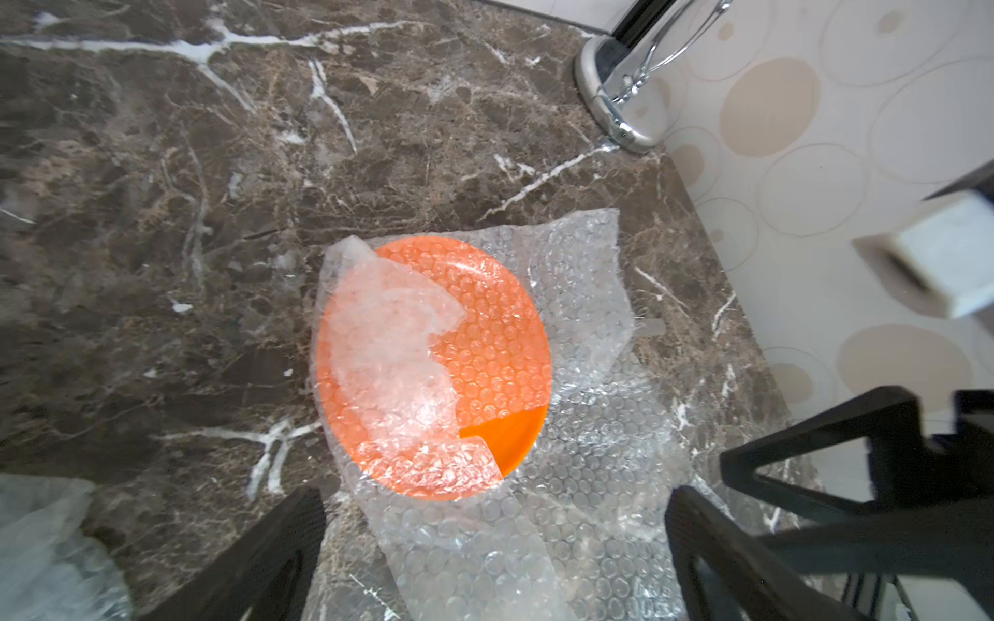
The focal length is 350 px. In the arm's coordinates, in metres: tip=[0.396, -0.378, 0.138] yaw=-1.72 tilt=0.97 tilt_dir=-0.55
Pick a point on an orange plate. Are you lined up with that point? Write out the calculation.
Orange plate: at (495, 358)
Going straight down, the gripper lands at: (394, 487)
Offset right in the picture ≈ 0.065 m
Offset up in the picture ≈ 0.073 m
Picture right, in the arm's axes = (cos(yaw), sin(yaw)) = (cos(-1.72), sin(-1.72)) = (-0.149, -0.989)
Picture up, in the arm's axes = (-sin(yaw), cos(yaw)) = (0.989, -0.149)
Move = offset right × picture right + offset up × picture up = 0.065 × (-0.149, -0.989) + 0.073 × (0.989, -0.149) = (0.063, -0.075) m
Goal = tip + move = (0.396, -0.378) + (0.063, -0.075) = (0.459, -0.453) m
Length of the move = √(0.063² + (-0.075)²) = 0.098 m
Lined up (within 0.02 m)? 0.098 ≥ 0.02, so no
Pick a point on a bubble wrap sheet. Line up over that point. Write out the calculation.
Bubble wrap sheet: at (564, 563)
Going straight down, the gripper lands at: (394, 487)
Offset right in the picture ≈ 0.126 m
Offset up in the picture ≈ -0.048 m
Picture right, in the arm's axes = (cos(yaw), sin(yaw)) = (cos(-1.72), sin(-1.72)) = (-0.149, -0.989)
Picture up, in the arm's axes = (-sin(yaw), cos(yaw)) = (0.989, -0.149)
Move = offset right × picture right + offset up × picture up = 0.126 × (-0.149, -0.989) + (-0.048) × (0.989, -0.149) = (-0.066, -0.117) m
Goal = tip + move = (0.396, -0.378) + (-0.066, -0.117) = (0.330, -0.495) m
Length of the move = √((-0.066)² + (-0.117)²) = 0.134 m
Lined up to begin with (within 0.02 m)? 0.134 ≥ 0.02, so no
